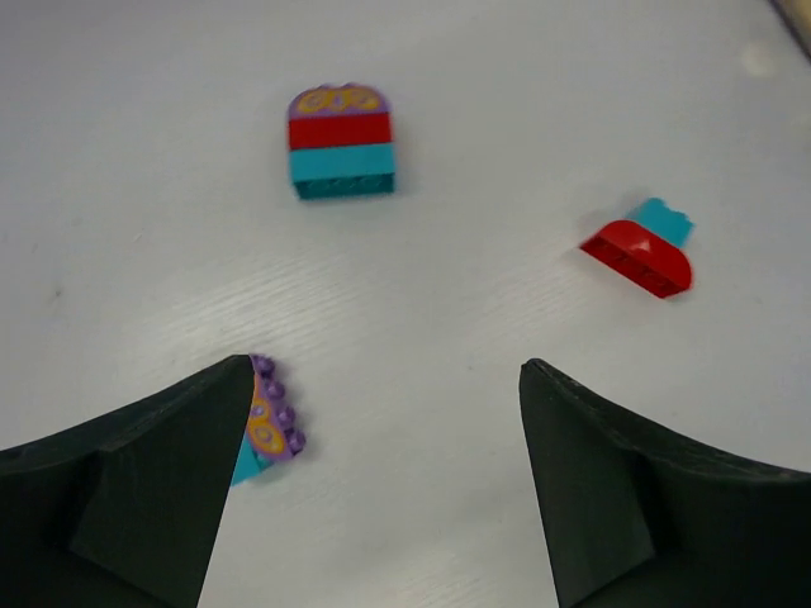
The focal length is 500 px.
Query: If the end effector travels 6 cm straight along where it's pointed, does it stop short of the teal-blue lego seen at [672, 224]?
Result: Yes.
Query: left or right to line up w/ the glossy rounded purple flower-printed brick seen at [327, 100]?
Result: Left.
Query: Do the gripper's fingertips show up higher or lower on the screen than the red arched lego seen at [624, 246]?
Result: Lower.
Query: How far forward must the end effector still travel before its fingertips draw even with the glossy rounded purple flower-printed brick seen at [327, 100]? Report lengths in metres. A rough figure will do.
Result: ~0.21 m.
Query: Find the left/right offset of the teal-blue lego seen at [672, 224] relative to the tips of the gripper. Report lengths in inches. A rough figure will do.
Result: Right by 7 in.
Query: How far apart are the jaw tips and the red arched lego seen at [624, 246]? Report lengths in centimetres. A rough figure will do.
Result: ~20 cm.
